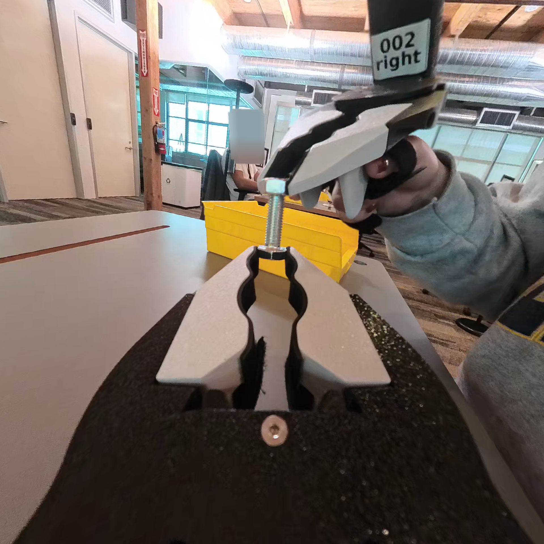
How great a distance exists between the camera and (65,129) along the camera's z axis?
10.952 feet

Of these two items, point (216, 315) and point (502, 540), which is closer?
point (502, 540)

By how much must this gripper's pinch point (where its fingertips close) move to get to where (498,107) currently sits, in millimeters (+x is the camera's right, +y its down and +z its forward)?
(4790, -3469, 4674)

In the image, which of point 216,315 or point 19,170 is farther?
point 19,170

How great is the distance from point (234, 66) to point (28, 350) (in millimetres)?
6084

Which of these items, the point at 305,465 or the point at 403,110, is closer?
the point at 305,465

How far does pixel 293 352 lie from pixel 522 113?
7.788 metres

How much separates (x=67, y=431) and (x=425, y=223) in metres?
0.332

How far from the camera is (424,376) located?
65 mm

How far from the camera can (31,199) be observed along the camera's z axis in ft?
10.296

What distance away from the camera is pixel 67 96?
3.205 m

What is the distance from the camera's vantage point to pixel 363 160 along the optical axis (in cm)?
12.8

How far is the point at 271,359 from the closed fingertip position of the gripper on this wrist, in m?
0.129

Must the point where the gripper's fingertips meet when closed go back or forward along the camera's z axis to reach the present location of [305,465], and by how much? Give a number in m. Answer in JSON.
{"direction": "back", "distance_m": 0.108}

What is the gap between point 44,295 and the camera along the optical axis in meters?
0.262

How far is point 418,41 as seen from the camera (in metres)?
0.160

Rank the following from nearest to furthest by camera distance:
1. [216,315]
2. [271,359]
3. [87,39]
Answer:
[216,315]
[271,359]
[87,39]

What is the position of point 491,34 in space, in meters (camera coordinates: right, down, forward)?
(3.388, -3.668, 3.528)

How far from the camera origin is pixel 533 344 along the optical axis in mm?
193

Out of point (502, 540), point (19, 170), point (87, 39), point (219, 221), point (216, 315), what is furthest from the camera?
point (87, 39)

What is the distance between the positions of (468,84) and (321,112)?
18.874 feet

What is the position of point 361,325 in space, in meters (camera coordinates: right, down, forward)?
(0.031, 0.019, 0.080)

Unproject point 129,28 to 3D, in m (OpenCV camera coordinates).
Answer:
(-2.350, -4.025, 3.768)

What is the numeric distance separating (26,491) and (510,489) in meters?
0.289

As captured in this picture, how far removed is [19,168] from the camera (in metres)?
2.945

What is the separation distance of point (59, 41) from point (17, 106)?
1.054 metres

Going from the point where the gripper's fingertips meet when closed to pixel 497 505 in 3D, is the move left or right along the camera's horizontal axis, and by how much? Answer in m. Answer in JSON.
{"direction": "right", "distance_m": 0.042}
